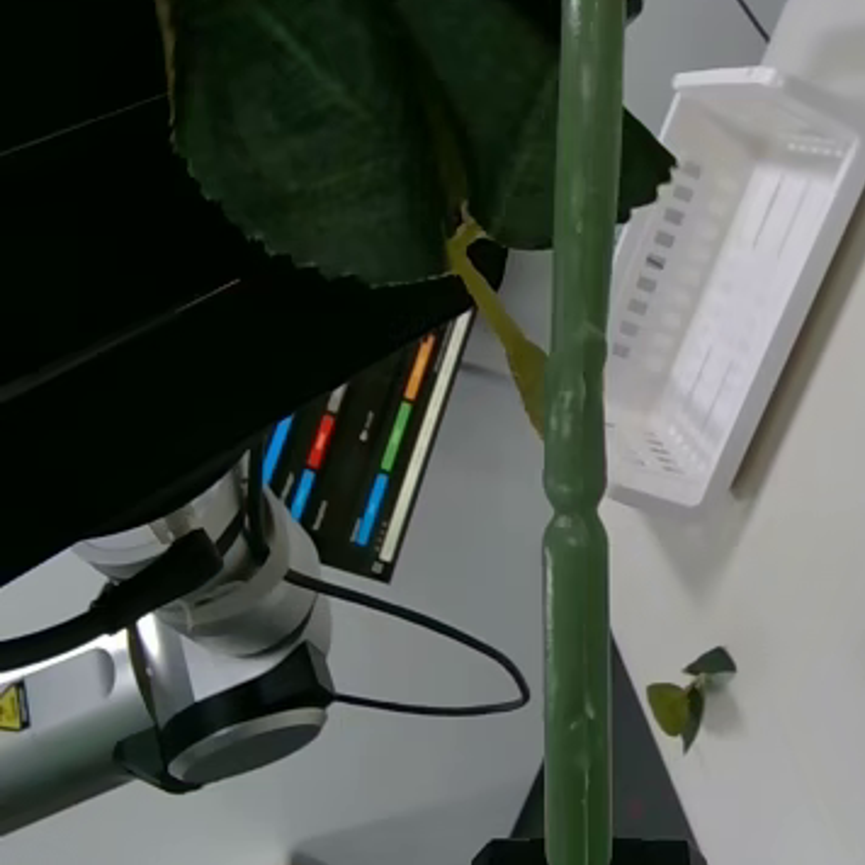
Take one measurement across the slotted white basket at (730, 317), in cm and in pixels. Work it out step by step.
Real span ≈ 35.5 cm
Edges: (644, 501), (789, 78)
Span in pixels = √((789 − 644)² + (501 − 78)²) = 447 px
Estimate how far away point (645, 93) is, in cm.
238.3
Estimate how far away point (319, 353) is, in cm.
13.1
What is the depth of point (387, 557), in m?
2.129
